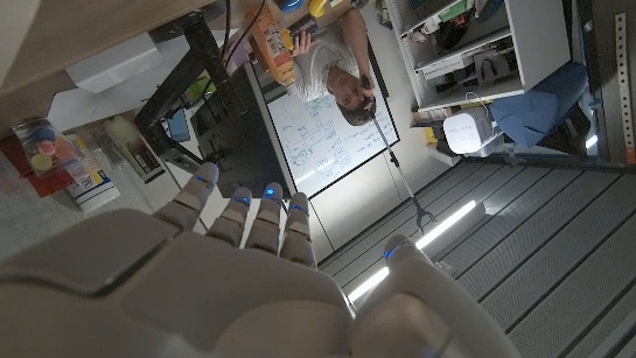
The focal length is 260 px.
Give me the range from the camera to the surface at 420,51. 2.3 m
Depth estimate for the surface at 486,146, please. 2.0 m
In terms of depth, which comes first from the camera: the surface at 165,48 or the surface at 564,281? the surface at 165,48
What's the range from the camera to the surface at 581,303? 1.3 m
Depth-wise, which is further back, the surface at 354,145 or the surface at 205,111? the surface at 354,145
